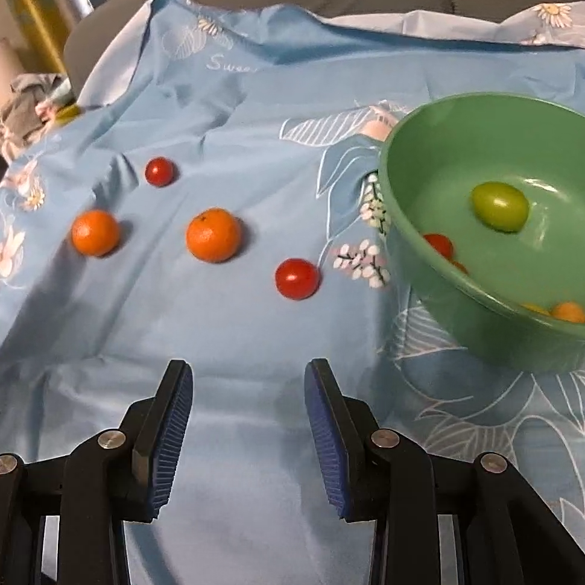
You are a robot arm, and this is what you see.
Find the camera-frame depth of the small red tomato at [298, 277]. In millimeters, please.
about 233 millimeters
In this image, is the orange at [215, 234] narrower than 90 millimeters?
yes
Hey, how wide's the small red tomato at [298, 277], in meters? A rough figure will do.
about 0.03 meters
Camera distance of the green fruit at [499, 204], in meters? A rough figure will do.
about 0.22 meters
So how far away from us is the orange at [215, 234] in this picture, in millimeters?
about 265 millimeters
